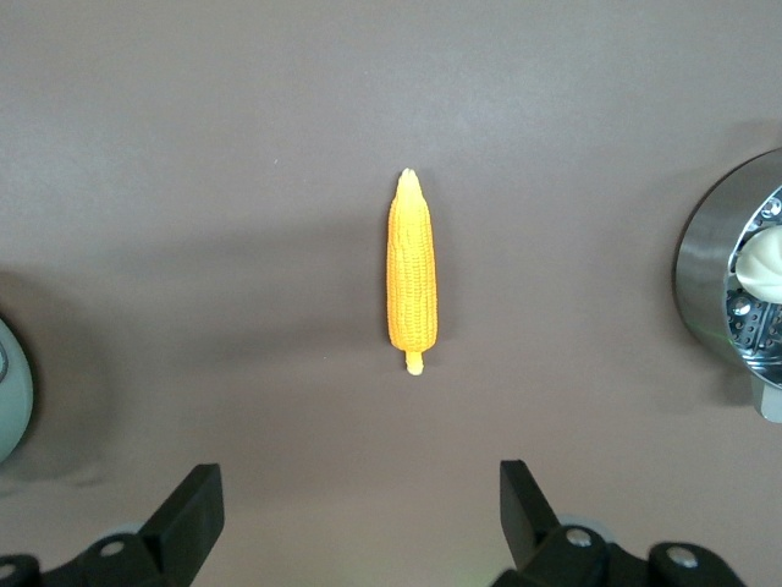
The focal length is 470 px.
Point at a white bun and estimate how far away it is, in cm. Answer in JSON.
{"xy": [764, 262], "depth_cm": 47.0}
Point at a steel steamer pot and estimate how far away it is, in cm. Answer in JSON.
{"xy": [715, 262], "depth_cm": 43.8}
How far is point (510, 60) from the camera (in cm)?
44.7
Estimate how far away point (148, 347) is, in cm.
52.3
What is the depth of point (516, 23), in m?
0.438
